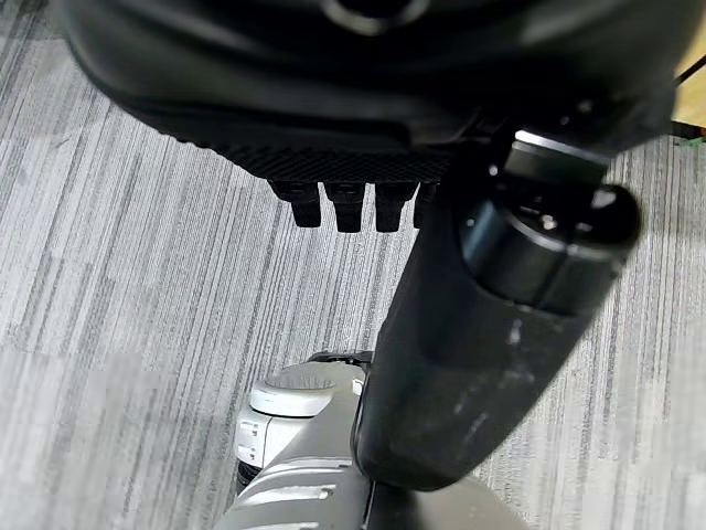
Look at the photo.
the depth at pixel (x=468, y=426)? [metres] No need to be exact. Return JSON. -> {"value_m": 0.07}
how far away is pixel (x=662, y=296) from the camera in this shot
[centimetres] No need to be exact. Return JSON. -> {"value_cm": 64}
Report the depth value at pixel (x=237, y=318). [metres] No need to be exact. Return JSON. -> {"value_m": 0.62}
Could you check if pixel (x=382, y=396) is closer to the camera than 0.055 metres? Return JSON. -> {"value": false}
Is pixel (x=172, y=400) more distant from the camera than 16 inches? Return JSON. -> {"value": true}
